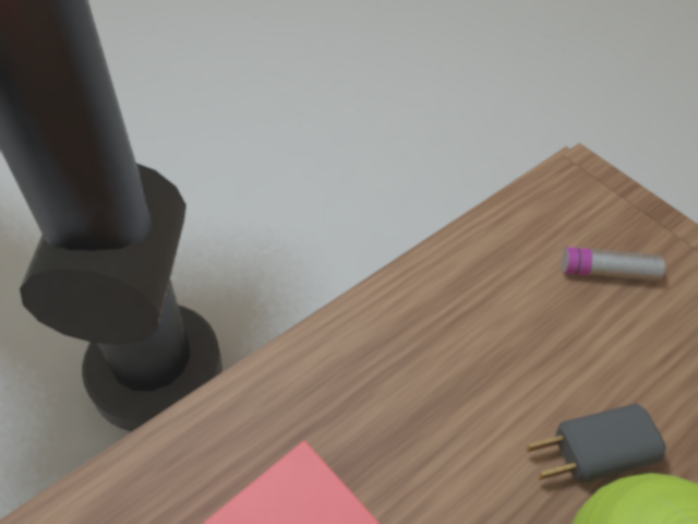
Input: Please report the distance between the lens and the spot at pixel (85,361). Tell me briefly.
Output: 63.0 centimeters or so.
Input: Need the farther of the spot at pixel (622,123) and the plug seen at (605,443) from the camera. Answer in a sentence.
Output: The spot at pixel (622,123) lies farther out.
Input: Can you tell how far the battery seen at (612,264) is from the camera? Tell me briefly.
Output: About 35.6 centimeters.
